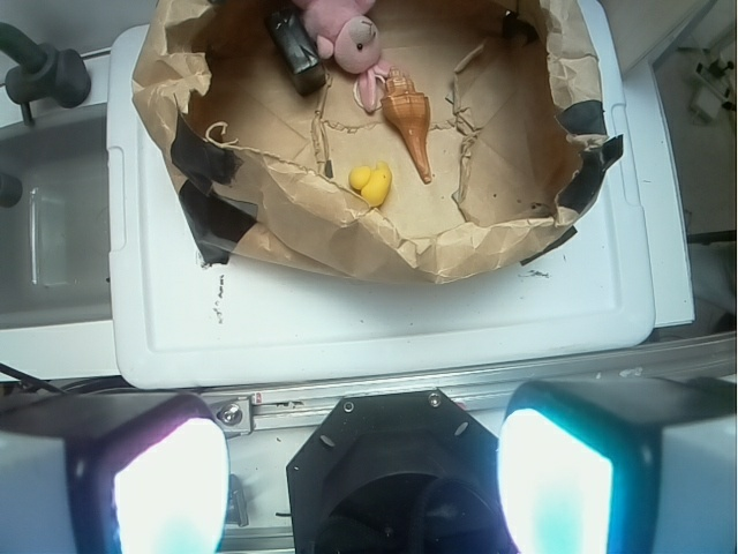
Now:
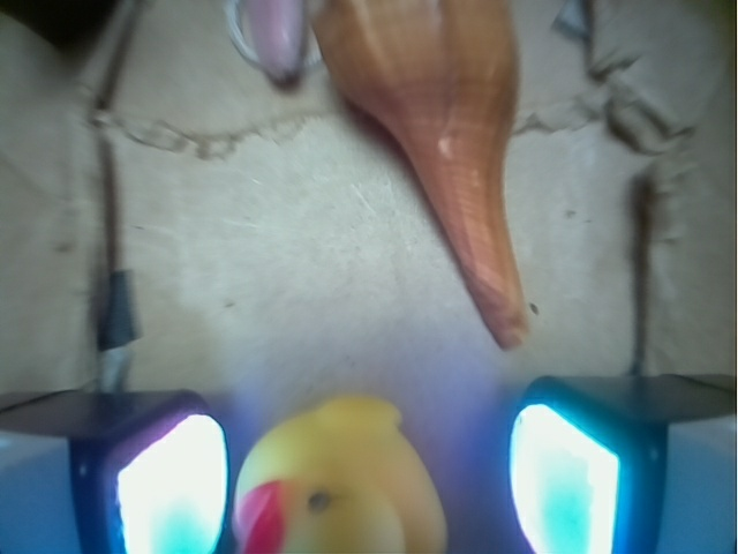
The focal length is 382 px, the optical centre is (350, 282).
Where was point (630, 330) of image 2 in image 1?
[457, 180]
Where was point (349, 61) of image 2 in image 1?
[389, 112]
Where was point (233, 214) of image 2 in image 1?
[357, 147]
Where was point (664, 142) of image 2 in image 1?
[472, 132]
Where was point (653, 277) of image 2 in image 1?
[464, 167]
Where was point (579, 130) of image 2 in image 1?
[448, 129]
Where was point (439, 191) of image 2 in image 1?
[409, 143]
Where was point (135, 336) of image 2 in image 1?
[332, 176]
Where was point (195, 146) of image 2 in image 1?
[346, 129]
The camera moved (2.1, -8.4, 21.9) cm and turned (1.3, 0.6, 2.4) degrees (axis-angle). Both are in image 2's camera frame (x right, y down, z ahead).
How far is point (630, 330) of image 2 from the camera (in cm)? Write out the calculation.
Same point in image 1: (457, 180)
Lens distortion: too large to triangulate
Depth ~ 7.1 cm
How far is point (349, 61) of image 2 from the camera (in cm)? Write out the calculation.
Same point in image 1: (389, 112)
Lens distortion: small
With the camera's turn undone = (389, 112) rotated by (-1.3, -0.6, -2.4) degrees = (378, 121)
Shift in y = 121 - 61 = 60 px
Pixels from centre = 121 - 282 = -161 px
Depth = (focal length * move down - pixels from centre * move ahead) / shift = (382 * (-8.4) - (-161) * 21.9) / 60 = (-3208.8 - (-3525.9)) / 60 = 317.1 / 60 = 5.3 cm
